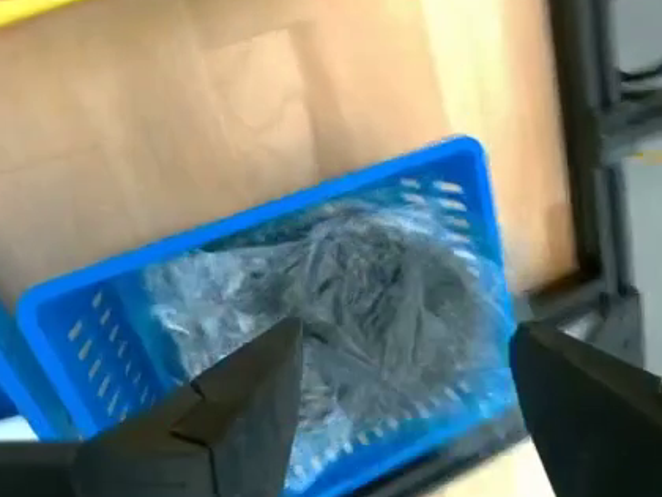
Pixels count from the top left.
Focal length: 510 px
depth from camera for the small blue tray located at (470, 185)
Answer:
~18.3 cm
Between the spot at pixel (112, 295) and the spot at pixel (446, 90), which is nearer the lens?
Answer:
the spot at pixel (112, 295)
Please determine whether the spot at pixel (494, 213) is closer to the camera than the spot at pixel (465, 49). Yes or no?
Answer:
yes
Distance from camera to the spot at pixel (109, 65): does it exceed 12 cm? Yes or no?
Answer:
yes
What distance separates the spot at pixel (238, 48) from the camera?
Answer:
~20.2 cm
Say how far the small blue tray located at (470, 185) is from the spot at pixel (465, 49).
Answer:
~9.0 cm
